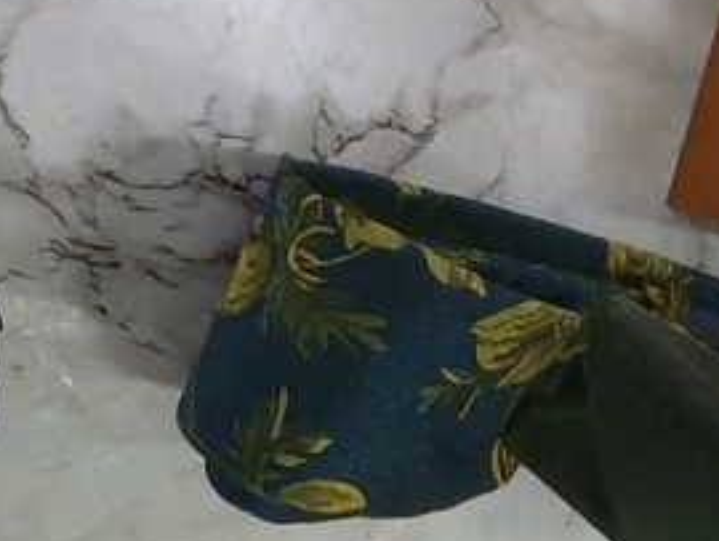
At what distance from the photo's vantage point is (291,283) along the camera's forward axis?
0.575 feet

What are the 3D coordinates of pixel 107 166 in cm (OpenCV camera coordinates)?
(-4.8, -2.0, 19.6)

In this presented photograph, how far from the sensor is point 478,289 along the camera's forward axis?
0.573 ft

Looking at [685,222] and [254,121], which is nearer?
[254,121]

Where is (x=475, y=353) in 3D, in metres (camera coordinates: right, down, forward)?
(0.019, 0.014, 0.179)

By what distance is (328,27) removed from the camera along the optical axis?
210mm

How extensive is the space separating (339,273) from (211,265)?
1.90 inches

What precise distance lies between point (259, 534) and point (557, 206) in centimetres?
10.5

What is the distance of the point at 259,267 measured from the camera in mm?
180

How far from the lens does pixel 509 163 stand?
245 millimetres

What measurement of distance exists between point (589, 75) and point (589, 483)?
0.098 meters

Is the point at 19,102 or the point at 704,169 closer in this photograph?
the point at 19,102

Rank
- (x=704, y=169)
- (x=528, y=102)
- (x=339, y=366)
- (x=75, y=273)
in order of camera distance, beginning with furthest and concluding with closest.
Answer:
(x=704, y=169), (x=528, y=102), (x=75, y=273), (x=339, y=366)

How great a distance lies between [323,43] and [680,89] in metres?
0.106

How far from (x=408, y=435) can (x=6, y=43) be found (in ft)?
0.319

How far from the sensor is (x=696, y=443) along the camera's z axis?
0.349 feet

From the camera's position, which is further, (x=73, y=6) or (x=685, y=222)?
(x=685, y=222)

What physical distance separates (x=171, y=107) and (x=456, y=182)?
72mm

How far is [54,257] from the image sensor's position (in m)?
0.196

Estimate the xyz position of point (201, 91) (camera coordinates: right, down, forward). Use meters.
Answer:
(-0.031, -0.035, 0.200)

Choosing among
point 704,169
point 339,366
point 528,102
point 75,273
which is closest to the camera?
point 339,366

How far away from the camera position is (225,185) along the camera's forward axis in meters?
0.209

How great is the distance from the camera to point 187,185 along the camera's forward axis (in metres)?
0.205
